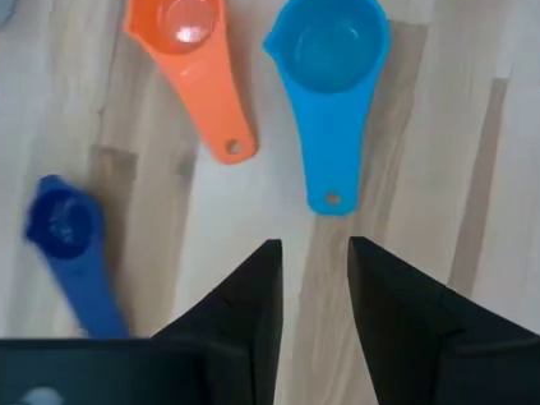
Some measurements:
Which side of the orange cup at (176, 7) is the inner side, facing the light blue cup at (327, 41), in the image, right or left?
right

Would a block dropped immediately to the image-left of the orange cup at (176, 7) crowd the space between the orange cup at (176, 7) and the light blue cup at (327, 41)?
no

